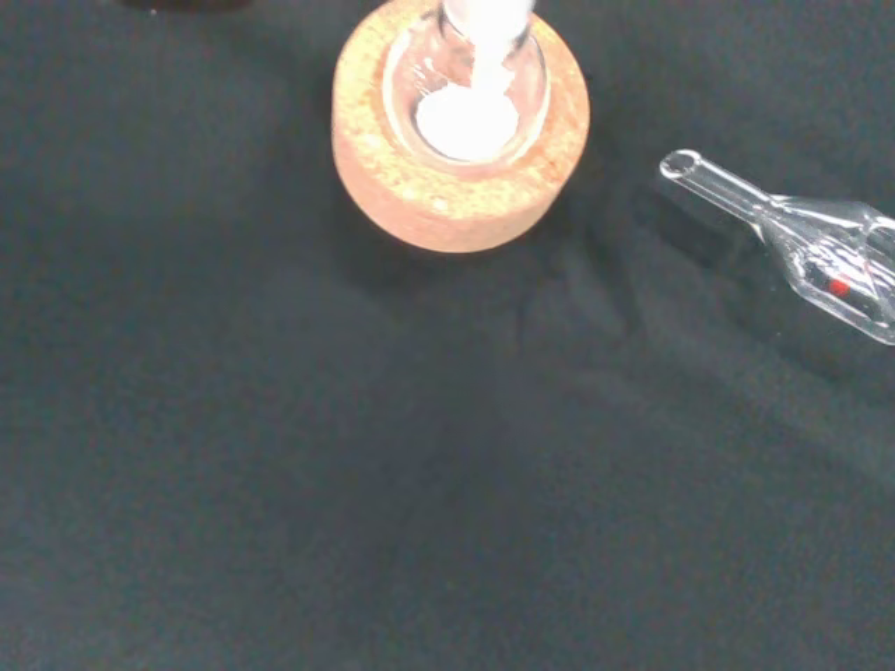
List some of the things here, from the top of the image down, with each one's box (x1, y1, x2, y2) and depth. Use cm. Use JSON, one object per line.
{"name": "clear glass flask", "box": [383, 0, 550, 173], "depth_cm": 24.7}
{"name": "cork ring stand", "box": [331, 0, 590, 253], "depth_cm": 24.9}
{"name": "clear glass flask", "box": [660, 150, 895, 345], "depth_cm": 27.9}

